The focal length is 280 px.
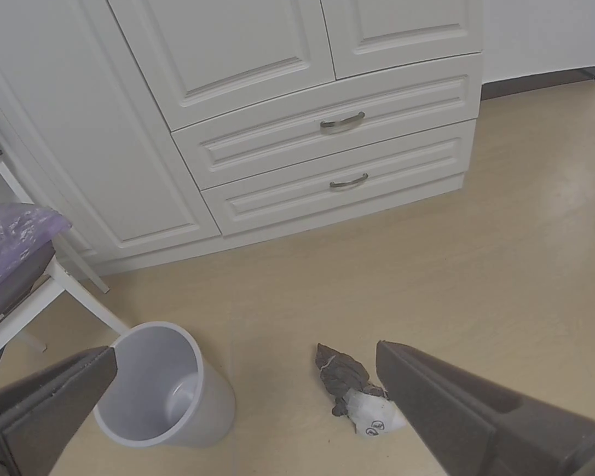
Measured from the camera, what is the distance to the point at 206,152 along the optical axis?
25.04 inches

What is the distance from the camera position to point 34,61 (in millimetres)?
371

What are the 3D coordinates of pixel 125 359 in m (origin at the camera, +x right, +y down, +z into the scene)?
(-0.332, 0.253, 0.482)

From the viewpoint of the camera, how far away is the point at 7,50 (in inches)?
12.88

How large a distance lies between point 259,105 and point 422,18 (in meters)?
0.42

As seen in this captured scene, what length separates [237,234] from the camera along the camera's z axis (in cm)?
87.1

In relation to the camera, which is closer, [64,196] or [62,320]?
[64,196]

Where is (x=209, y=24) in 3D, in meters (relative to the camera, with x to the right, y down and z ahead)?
(-0.156, -0.412, 0.438)

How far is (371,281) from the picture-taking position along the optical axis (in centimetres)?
75.0

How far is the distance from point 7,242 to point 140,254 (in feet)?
1.71

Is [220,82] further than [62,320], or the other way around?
[62,320]

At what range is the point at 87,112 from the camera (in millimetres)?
494

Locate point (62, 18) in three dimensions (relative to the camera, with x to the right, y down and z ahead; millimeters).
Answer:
(-452, -437, 336)

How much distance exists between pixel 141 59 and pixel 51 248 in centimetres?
42.1

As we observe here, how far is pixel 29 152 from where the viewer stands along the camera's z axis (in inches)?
20.13

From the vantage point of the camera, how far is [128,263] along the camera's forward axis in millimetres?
887

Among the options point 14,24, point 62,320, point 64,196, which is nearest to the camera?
point 14,24

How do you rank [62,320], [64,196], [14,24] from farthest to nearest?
[62,320], [64,196], [14,24]

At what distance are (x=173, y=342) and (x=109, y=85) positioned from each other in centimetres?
56.6

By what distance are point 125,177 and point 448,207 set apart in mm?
951

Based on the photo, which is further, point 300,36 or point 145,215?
point 145,215

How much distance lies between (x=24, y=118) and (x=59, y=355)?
0.76m

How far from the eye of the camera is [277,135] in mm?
640
